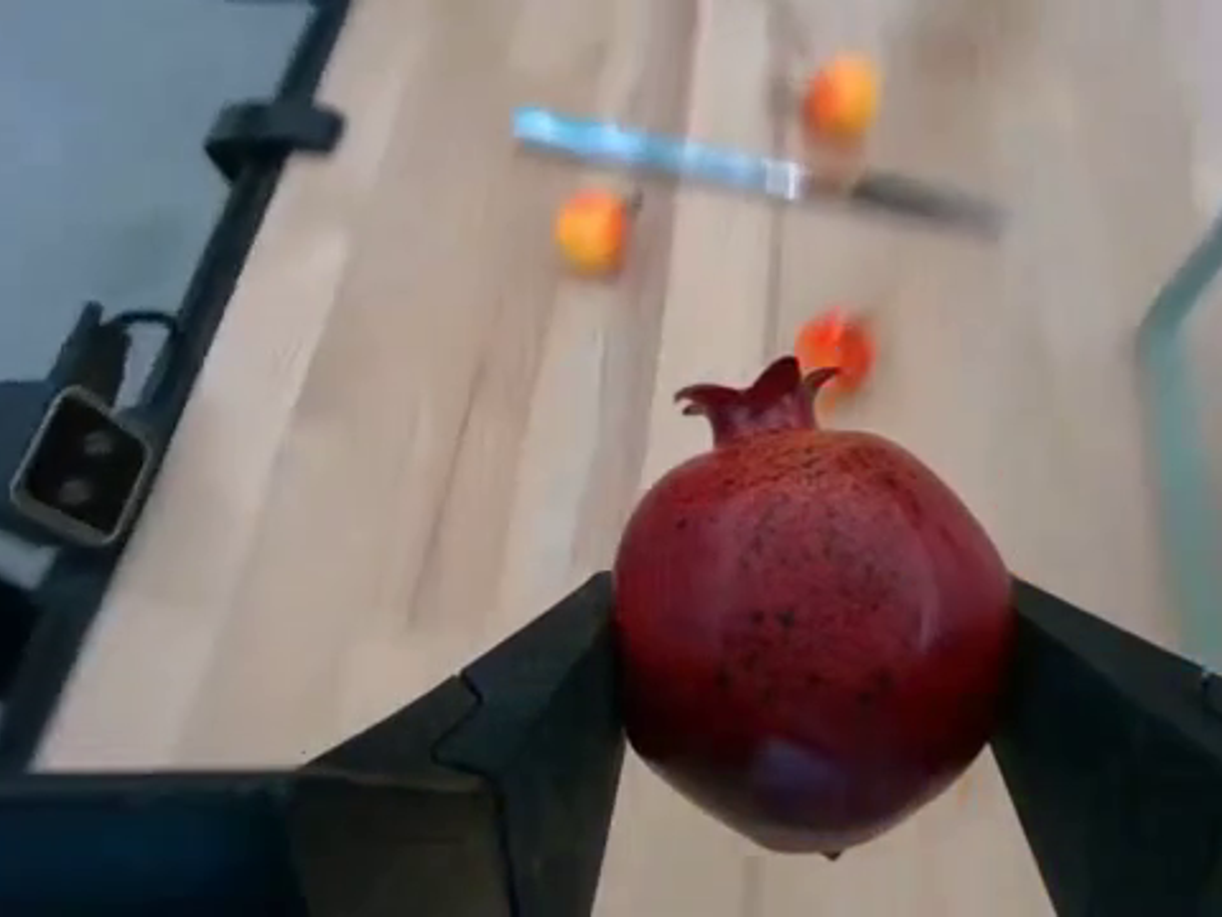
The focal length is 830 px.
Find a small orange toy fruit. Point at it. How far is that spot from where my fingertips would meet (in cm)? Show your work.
Where the fingertips would meet: pixel (796, 606), depth ≈ 10.9 cm
Small orange toy fruit: pixel (596, 212), depth ≈ 33.7 cm
Forward = object depth - fingertip depth = 33.7 - 10.9 = 22.8 cm
Right of the fingertips ≈ -5.9 cm
Down from the fingertips ≈ -12.2 cm
Distance = sqrt(forward^2 + right^2 + down^2) = sqrt(22.8^2 + (-5.9)^2 + (-12.2)^2) = 26.5 cm
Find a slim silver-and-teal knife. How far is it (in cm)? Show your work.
Location: (596, 141)
Edges: (515, 127), (1003, 217)
Apparent size = sqrt((1003 - 515)^2 + (217 - 127)^2) = 496 px
Physical size ≈ 22.7 cm
Distance = focal length * physical size / apparent size = 830 * 22.7 / 496 = 38.0 cm
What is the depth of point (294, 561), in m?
0.29
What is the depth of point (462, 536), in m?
0.30
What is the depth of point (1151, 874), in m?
0.07
